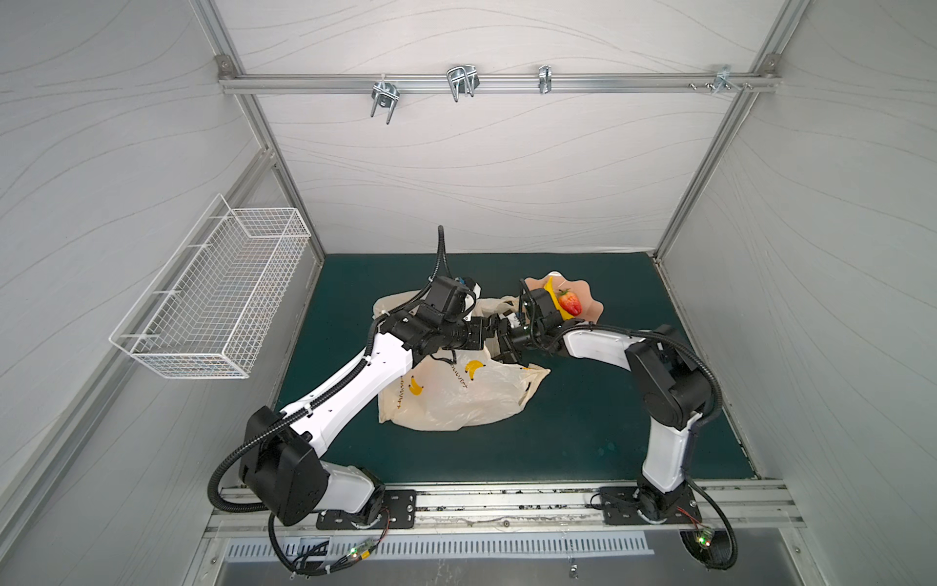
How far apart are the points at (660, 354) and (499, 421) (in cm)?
41.4
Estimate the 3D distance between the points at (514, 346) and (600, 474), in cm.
35.9
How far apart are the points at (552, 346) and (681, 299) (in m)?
0.701
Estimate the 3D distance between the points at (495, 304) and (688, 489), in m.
0.558
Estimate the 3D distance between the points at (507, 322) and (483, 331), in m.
0.168
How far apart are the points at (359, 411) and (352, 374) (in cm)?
6.1
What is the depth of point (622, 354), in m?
0.546
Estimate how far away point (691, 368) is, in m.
0.536
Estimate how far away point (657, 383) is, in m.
0.514
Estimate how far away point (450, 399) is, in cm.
78.8
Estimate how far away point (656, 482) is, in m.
0.645
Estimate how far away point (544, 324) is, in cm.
77.8
